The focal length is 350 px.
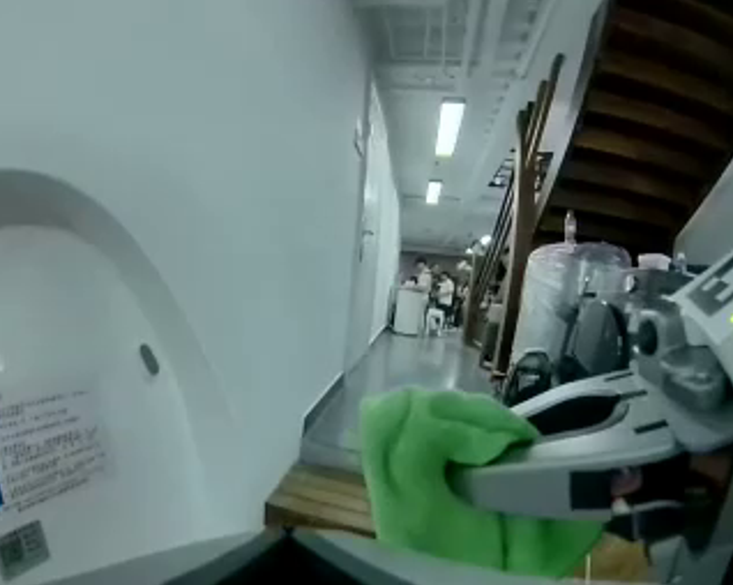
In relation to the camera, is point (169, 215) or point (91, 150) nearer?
point (91, 150)

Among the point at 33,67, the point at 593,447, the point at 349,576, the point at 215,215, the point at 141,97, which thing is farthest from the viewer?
the point at 215,215

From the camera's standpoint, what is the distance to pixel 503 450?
155 millimetres

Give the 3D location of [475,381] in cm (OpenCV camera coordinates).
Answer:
(93.8, 71.9, 290.7)

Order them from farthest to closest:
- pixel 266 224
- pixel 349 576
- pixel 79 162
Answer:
1. pixel 266 224
2. pixel 79 162
3. pixel 349 576

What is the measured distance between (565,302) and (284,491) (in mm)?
1881

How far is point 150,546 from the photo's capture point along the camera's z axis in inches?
10.77

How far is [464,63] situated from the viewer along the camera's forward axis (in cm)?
249.4

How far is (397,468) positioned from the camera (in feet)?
0.500

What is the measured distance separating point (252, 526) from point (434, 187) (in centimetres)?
432.0

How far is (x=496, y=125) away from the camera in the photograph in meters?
3.376

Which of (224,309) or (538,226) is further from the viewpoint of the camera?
(538,226)

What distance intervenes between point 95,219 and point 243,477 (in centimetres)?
35.6

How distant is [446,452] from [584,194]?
3085 millimetres

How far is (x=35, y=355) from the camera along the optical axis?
0.682 feet

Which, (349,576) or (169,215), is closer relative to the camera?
(349,576)

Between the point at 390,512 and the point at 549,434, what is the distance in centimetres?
9.9

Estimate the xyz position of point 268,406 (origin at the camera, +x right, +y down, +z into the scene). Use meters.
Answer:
(-0.286, 0.340, 0.969)

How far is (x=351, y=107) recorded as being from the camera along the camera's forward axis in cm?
183.1

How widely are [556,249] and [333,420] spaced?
1.751m

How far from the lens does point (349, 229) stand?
1991mm

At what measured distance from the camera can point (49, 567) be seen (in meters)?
0.156

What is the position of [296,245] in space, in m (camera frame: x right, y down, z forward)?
(-0.221, -0.156, 1.115)
